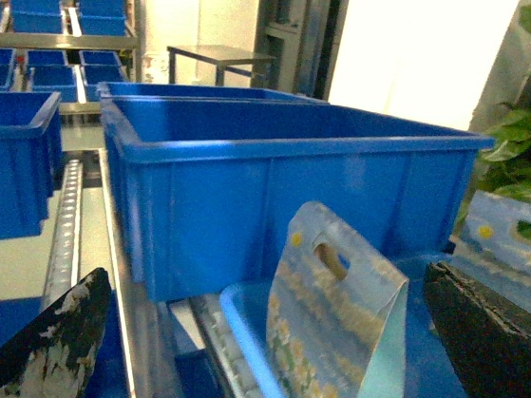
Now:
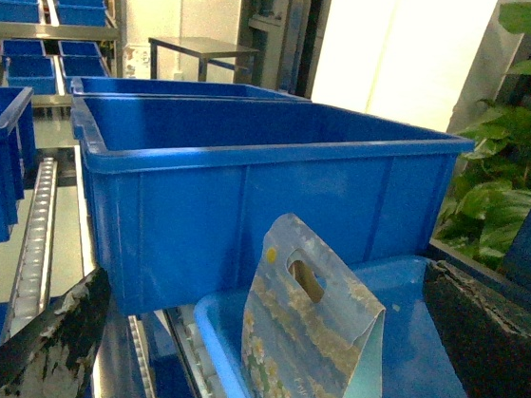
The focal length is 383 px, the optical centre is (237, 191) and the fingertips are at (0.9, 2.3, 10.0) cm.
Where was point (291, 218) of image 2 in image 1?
[315, 205]
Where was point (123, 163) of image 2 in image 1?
[156, 154]
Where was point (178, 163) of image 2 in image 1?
[207, 155]
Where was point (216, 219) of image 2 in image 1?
[241, 210]
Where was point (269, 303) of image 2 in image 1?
[294, 285]
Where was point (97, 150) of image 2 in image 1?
[131, 142]
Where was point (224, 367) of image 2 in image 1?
[251, 348]
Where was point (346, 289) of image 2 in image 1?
[370, 266]
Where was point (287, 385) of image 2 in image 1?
[312, 361]
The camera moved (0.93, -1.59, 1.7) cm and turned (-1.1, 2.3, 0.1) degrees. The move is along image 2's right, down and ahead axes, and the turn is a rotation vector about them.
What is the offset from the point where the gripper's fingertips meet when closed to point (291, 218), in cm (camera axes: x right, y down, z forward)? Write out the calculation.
Match in image 1: (315, 205)
Lens distortion: small
With the camera's turn undone = (315, 205) rotated by (1.1, -2.3, -0.1) degrees = (299, 197)
Disparity in y = 197 − 218 = -21 px
Pixels from centre = 197 − 191 = 6 px
Depth = (focal length × move down − pixels from centre × move ahead) / disparity = (383 × (-1.59) − 6 × 1.7) / (-21) = (-608.97 − 10.2) / (-21) = -619.17 / (-21) = 29.5 cm
Right of the camera = (x − centre x) × depth / focal length = (291 − 237) × 29.5 / 383 = 4.2 cm
Down from the camera = (y − centre y) × depth / focal length = (218 − 191) × 29.5 / 383 = 2.1 cm
From the fingertips = (right, down, depth) − fingertips = (4.2, 2.1, 29.5) − (0.9, 2.3, 10.0) = (3.3, -0.2, 19.5) cm
If I closed now, would that point be between the fingertips? no
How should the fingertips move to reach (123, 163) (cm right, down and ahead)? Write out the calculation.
Match in image 1: (156, 154)
Lens distortion: small
With the camera's turn undone = (156, 154) rotated by (1.1, -2.3, -0.1) degrees = (140, 146)
Disparity in x = 140 − 123 = 17 px
Pixels from centre = 140 − 237 = -97 px
Depth = (focal length × move right − pixels from centre × move ahead) / disparity = (383 × 0.93 − (-97) × 1.7) / 17 = (356.19 − (-164.9)) / 17 = 521.09 / 17 = 30.7 cm
Right of the camera = (x − centre x) × depth / focal length = (123 − 237) × 30.7 / 383 = -9.1 cm
Down from the camera = (y − centre y) × depth / focal length = (163 − 191) × 30.7 / 383 = -2.2 cm
From the fingertips = (right, down, depth) − fingertips = (-9.1, -2.2, 30.7) − (0.9, 2.3, 10.0) = (-10.0, -4.5, 20.7) cm
If I closed now, would that point be between the fingertips? no
